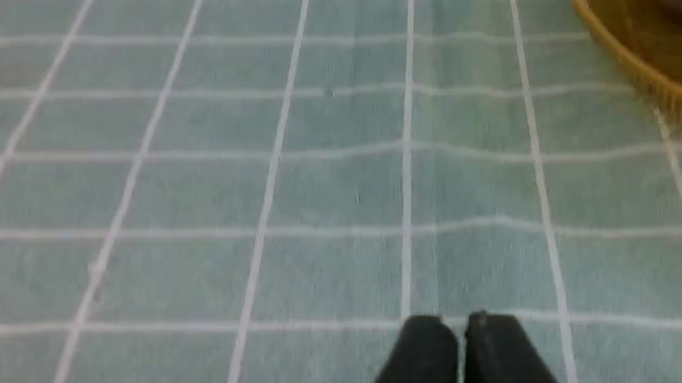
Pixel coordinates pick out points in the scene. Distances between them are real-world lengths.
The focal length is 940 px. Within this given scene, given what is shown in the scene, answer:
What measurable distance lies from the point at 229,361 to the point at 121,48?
0.172 meters

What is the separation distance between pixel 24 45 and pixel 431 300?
21.4cm

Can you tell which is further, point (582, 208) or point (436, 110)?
point (436, 110)

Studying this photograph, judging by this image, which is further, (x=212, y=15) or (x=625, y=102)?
(x=212, y=15)

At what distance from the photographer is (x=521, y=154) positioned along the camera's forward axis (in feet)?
1.071

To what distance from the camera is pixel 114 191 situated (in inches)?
12.83

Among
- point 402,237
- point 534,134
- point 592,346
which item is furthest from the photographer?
point 534,134

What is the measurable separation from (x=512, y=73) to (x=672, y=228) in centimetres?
9.9

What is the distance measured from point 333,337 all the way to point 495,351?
0.171 m

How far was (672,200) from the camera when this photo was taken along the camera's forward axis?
0.304m

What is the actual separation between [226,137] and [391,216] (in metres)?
0.074

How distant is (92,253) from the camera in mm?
305

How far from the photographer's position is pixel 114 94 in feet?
1.208

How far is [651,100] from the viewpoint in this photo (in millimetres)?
344

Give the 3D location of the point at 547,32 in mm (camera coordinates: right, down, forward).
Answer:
(86, -66, 385)

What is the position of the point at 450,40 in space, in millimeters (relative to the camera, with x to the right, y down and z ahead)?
(45, -63, 384)

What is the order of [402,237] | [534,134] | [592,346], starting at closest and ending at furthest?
[592,346] → [402,237] → [534,134]

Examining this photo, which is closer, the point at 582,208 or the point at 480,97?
the point at 582,208

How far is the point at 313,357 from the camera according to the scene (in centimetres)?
26.7

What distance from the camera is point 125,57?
15.20 inches

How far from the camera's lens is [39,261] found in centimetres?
30.4

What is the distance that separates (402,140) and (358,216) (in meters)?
0.042

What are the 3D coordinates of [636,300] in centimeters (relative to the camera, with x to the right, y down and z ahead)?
(8.7, 3.2, 27.4)
